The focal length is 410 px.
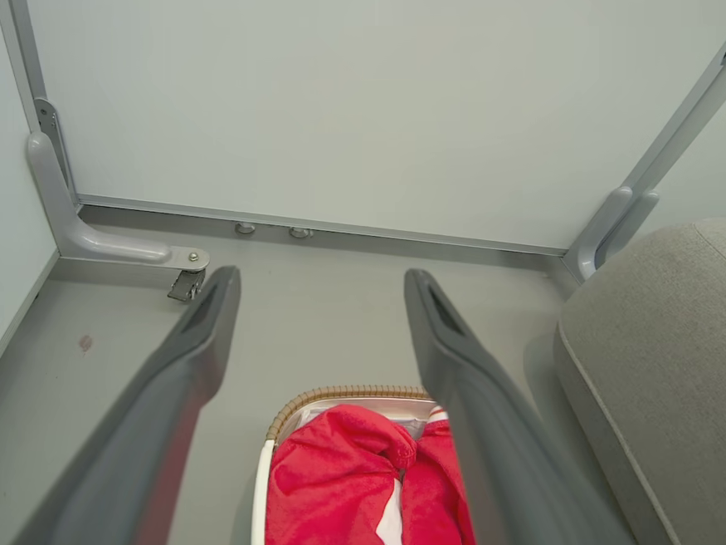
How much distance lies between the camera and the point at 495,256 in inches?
36.51

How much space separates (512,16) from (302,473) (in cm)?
60.3

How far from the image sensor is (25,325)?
20.23 inches

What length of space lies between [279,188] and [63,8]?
1.226 feet

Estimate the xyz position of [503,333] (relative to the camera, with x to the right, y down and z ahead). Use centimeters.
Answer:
(25.0, 10.9, 76.1)

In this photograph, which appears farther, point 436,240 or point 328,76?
point 436,240

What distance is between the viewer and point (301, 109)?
577 mm

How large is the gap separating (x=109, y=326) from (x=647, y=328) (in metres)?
0.701

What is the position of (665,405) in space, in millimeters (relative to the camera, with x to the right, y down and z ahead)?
(326, 144, 469)

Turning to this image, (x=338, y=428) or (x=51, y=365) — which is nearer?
(x=338, y=428)

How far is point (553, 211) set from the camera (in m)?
0.801

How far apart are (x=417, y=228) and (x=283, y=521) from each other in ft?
1.867

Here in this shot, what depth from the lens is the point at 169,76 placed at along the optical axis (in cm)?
50.9

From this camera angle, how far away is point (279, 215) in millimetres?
704

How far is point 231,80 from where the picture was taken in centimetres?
53.0

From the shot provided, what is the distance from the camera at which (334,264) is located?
77.3 centimetres

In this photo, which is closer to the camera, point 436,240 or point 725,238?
point 725,238
